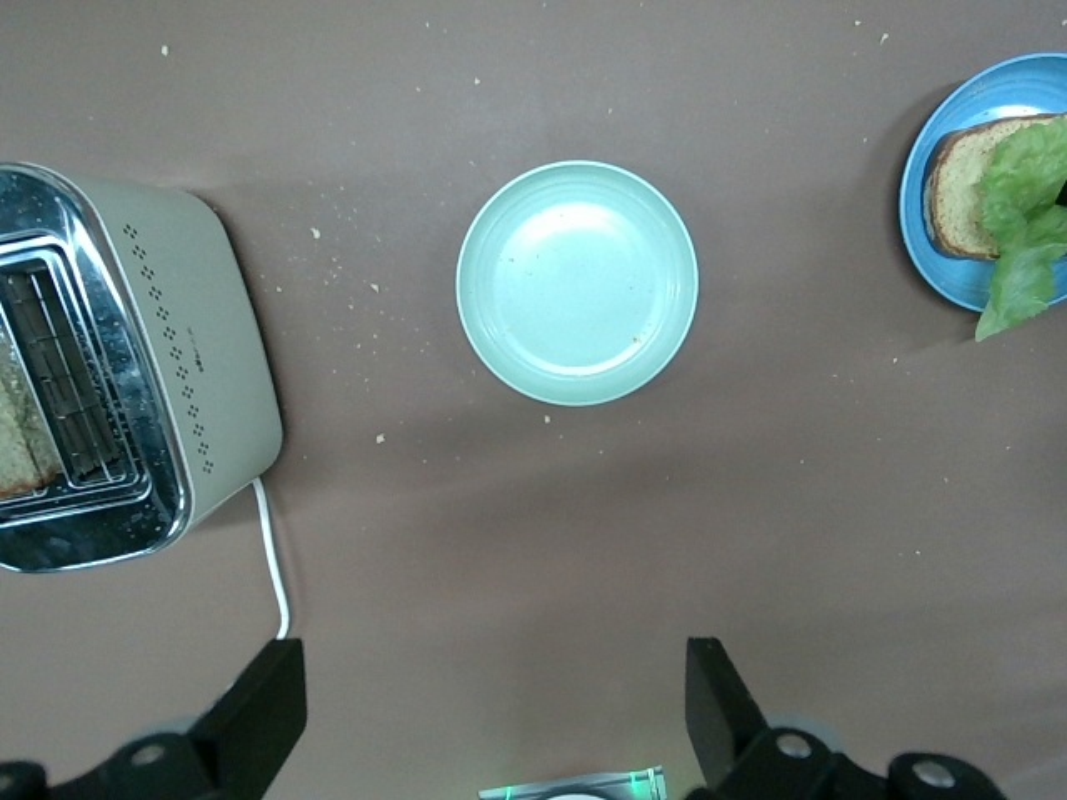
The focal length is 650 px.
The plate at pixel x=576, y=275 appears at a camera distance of 54.6 cm.
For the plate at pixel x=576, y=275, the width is 19.8 cm.
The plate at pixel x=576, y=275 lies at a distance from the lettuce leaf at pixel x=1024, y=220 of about 36.5 cm.
